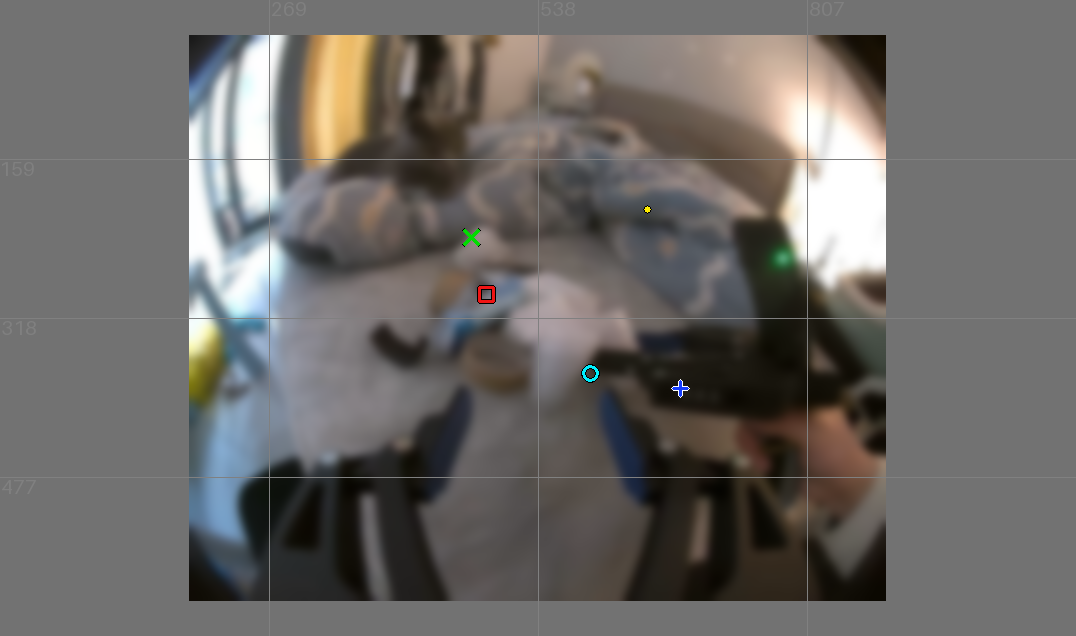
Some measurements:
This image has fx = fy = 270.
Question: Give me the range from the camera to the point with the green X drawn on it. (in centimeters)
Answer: About 29.3 centimetres

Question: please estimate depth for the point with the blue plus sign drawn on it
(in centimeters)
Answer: About 11.7 centimetres

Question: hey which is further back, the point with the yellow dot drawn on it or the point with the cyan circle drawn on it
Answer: The point with the yellow dot drawn on it

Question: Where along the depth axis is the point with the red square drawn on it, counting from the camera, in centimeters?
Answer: About 18.5 centimetres

